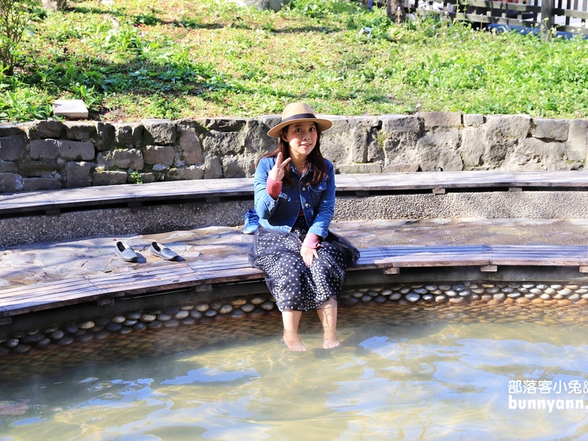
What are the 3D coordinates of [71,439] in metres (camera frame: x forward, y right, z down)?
(3.03, -0.98, 0.96)

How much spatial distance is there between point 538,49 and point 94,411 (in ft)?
23.4

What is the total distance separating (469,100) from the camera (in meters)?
6.94

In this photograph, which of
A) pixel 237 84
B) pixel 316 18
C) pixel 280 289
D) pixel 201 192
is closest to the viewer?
pixel 280 289

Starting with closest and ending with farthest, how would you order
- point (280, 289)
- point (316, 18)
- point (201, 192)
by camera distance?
1. point (280, 289)
2. point (201, 192)
3. point (316, 18)

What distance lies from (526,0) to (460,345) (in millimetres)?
8200

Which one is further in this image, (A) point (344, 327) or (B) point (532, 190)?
(B) point (532, 190)

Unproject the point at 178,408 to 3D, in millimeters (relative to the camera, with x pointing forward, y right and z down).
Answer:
(3304, -554, 904)

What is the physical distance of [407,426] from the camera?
3145 mm

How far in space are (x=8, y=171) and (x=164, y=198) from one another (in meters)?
1.37

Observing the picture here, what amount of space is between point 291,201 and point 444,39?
5.68 metres

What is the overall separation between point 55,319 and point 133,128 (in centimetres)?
261

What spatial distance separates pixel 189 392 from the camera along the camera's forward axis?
3.44 meters

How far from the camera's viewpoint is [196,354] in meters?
3.82

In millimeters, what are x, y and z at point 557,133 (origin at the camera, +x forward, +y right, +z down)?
(6347, 2455, -808)

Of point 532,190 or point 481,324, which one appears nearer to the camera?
point 481,324

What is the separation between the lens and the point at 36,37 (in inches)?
297

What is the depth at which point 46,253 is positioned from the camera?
191 inches

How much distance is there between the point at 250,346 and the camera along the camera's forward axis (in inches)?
153

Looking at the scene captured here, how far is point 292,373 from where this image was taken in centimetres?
361

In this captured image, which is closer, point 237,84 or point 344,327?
point 344,327

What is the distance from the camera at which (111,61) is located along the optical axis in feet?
23.7

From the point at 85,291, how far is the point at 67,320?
19 cm
